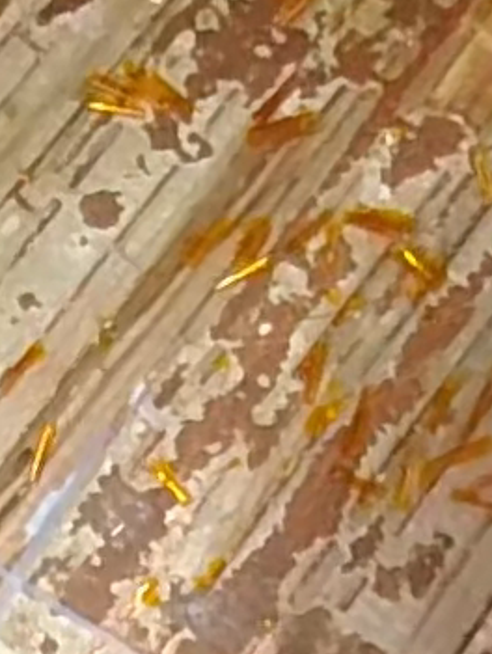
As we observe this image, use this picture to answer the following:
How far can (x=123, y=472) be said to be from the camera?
1.410 feet

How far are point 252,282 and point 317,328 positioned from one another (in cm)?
3.3

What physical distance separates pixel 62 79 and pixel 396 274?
6.47 inches

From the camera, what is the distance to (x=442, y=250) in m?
0.459

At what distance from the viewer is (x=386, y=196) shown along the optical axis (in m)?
0.463

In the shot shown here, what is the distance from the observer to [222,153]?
46.2cm

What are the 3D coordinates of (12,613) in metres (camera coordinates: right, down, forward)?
(-0.091, 0.112, 0.415)

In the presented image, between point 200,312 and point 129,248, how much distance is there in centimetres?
4.0

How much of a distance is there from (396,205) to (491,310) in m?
0.059

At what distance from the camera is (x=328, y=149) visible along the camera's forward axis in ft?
1.528

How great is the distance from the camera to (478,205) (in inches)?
18.33

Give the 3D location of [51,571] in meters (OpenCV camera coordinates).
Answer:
(-0.077, 0.096, 0.419)

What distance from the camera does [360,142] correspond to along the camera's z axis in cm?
46.8

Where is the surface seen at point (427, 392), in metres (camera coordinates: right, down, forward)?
(0.074, 0.027, 0.445)

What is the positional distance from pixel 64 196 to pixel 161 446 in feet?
0.371

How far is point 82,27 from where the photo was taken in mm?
470

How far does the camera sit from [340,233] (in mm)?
457

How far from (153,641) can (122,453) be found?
75mm
